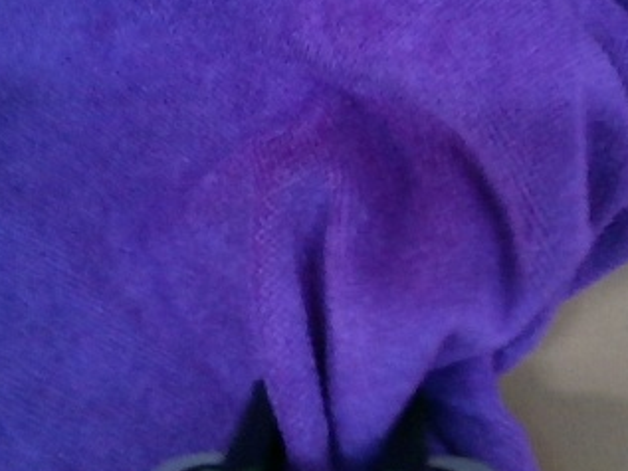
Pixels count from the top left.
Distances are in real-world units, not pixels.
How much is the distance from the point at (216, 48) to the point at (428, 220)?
5.3 cm.
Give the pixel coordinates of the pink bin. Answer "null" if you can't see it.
null
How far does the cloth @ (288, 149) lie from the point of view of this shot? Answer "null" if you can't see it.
13.8 cm.
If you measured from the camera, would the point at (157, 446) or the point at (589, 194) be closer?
The point at (589, 194).
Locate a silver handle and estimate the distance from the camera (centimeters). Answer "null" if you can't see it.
null
